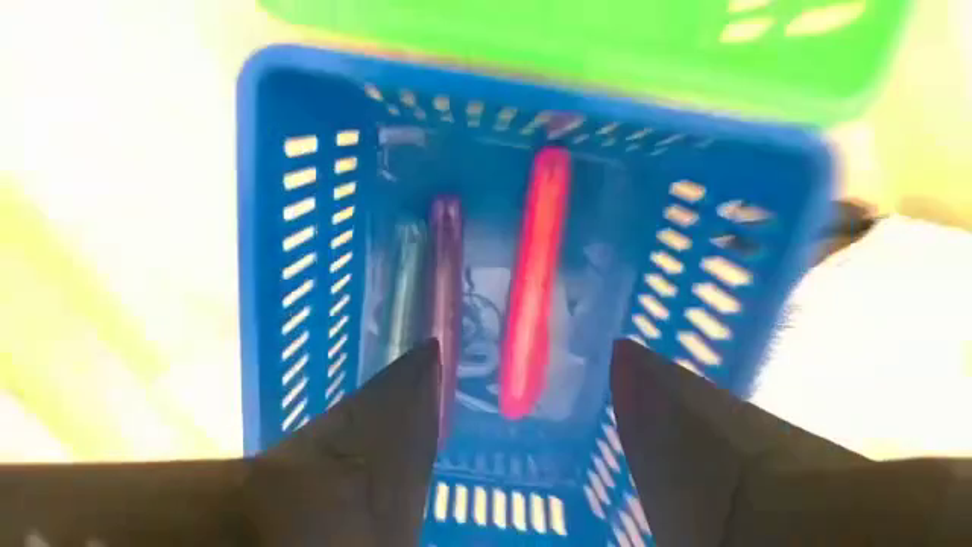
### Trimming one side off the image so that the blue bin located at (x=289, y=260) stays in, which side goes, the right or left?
Right.

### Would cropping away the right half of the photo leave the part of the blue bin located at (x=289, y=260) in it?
Yes.

